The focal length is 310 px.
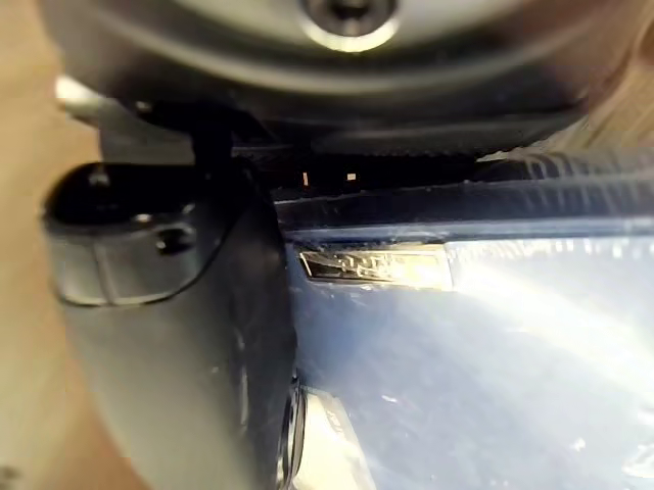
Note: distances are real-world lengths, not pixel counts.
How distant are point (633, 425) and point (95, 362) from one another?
12.7 centimetres

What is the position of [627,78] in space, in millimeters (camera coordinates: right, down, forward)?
(93, -55, 95)

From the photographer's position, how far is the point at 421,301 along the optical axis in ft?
0.32

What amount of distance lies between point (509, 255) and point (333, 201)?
4.9cm

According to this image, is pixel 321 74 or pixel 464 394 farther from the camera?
pixel 464 394

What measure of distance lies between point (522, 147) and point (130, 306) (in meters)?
0.08

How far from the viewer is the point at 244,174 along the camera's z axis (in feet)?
0.20

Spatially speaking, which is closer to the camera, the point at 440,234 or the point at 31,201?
the point at 440,234

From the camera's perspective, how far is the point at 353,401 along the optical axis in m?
0.12

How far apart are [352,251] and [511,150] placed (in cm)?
4.6

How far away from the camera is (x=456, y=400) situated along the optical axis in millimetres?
98

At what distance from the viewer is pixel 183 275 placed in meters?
0.05

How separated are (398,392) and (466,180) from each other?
73mm

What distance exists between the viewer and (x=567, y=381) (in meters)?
0.08

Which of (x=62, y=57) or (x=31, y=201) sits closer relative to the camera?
(x=62, y=57)

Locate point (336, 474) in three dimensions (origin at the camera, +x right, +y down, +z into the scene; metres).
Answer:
(0.001, 0.094, 0.129)

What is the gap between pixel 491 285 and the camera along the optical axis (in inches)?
3.45

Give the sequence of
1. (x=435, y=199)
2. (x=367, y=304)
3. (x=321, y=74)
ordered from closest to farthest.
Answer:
1. (x=321, y=74)
2. (x=435, y=199)
3. (x=367, y=304)

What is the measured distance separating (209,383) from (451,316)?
0.07 m

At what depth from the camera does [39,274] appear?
187 millimetres

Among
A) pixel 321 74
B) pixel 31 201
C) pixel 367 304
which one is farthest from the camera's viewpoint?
pixel 31 201

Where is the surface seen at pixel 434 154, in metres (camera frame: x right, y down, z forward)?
(0.021, -0.020, 0.065)

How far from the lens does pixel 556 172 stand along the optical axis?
0.223ft
